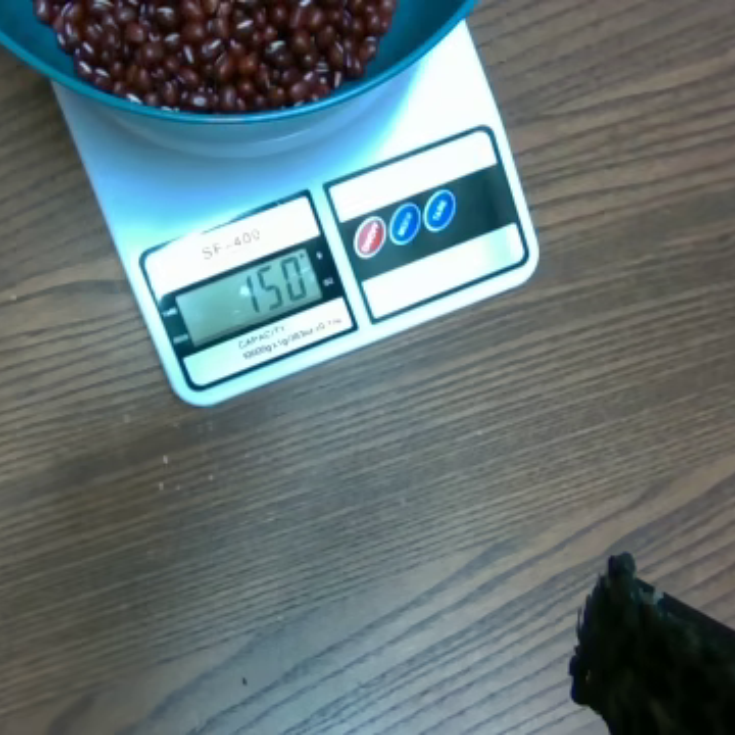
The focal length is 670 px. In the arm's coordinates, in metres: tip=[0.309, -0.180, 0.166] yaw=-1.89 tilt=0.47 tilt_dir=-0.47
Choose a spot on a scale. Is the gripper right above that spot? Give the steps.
Scale: at (135, 188)
Spot straight below the gripper: (246, 456)
Gap right in the picture ≈ -0.041 m
Gap up in the picture ≈ 0.100 m
Picture right, in the arm's axes = (cos(yaw), sin(yaw)) = (cos(-1.89), sin(-1.89)) = (-0.314, -0.949)
Picture up, in the arm's axes = (-sin(yaw), cos(yaw)) = (0.949, -0.314)
Move = gap right × picture right + gap up × picture up = -0.041 × (-0.314, -0.949) + 0.100 × (0.949, -0.314) = (0.108, 0.008) m
Target = tip + move = (0.309, -0.180) + (0.108, 0.008) = (0.417, -0.172) m
Distance to move = √(0.108² + 0.008²) = 0.108 m
Lined up (within 0.02 m)? 0.108 ≥ 0.02, so no
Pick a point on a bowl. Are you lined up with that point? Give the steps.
Bowl: at (235, 119)
Spot straight below the gripper: (246, 456)
Gap right in the picture ≈ -0.005 m
Gap up in the picture ≈ 0.099 m
Picture right, in the arm's axes = (cos(yaw), sin(yaw)) = (cos(-1.89), sin(-1.89)) = (-0.314, -0.949)
Picture up, in the arm's axes = (-sin(yaw), cos(yaw)) = (0.949, -0.314)
Move = gap right × picture right + gap up × picture up = -0.005 × (-0.314, -0.949) + 0.099 × (0.949, -0.314) = (0.096, -0.026) m
Target = tip + move = (0.309, -0.180) + (0.096, -0.026) = (0.405, -0.206) m
Distance to move = √(0.096² + (-0.026)²) = 0.099 m
Lined up (within 0.02 m)? 0.099 ≥ 0.02, so no
